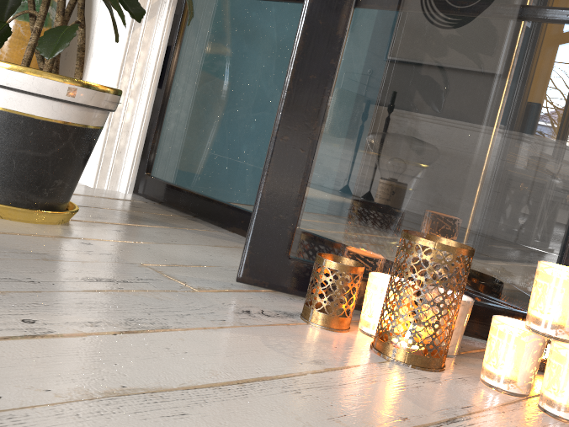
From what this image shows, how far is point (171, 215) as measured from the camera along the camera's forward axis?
6.59 ft

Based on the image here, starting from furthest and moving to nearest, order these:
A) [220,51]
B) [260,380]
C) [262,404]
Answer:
1. [220,51]
2. [260,380]
3. [262,404]

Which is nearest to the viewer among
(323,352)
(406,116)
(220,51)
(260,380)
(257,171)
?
(260,380)

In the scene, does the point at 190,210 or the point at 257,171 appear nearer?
the point at 257,171

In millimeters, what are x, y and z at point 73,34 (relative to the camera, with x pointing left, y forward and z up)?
(402, 1382, 340)

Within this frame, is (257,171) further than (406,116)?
Yes

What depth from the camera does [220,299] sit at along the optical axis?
1224 millimetres

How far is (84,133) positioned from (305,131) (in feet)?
1.50

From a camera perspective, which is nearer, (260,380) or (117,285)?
(260,380)

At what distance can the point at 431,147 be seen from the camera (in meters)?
1.34

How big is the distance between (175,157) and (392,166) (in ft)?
3.17

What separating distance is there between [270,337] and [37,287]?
1.10 feet

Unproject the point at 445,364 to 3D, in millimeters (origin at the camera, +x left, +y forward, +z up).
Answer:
(-247, 1185, -231)

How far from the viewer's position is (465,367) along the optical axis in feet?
3.93

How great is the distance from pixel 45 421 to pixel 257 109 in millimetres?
1409

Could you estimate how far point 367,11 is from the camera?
1300 mm

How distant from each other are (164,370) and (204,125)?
1.32m

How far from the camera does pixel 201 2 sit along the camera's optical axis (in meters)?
2.13

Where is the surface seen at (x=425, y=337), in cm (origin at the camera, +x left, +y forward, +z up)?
(-22, 123, -20)

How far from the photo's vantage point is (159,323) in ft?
3.28

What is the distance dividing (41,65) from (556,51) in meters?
1.04

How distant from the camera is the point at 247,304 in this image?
124 cm

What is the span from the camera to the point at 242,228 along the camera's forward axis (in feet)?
6.39
